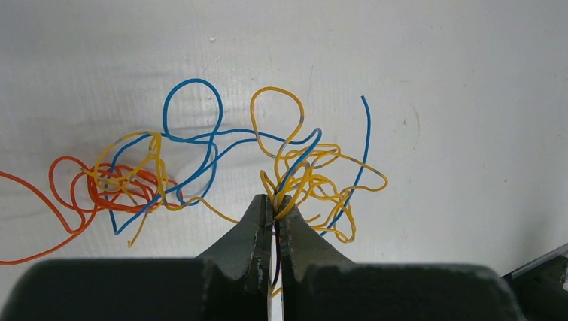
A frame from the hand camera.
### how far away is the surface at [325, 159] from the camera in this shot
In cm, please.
The estimated depth of the surface at [325, 159] from the camera is 26.2 centimeters.

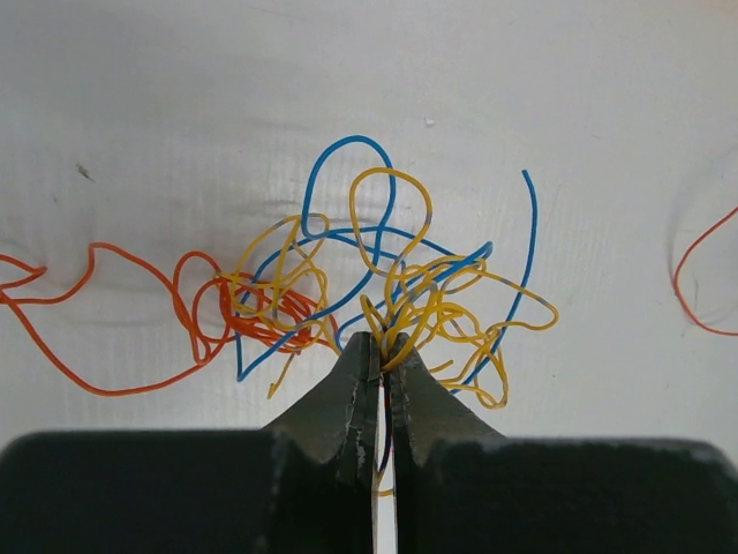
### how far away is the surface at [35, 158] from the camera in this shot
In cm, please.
The estimated depth of the surface at [35, 158] from the camera is 17.4 centimeters.

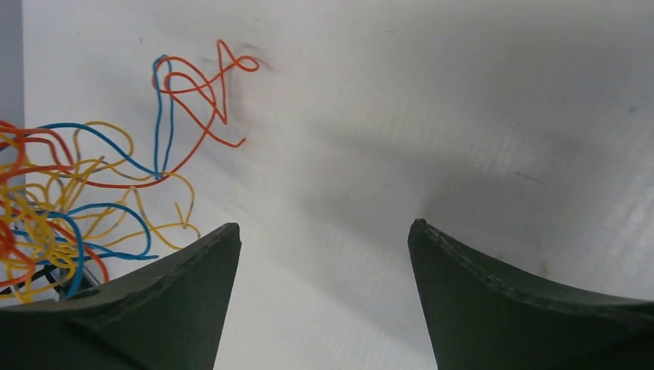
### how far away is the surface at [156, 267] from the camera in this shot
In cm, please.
The estimated depth of the surface at [156, 267] from the camera is 9.3 centimeters.

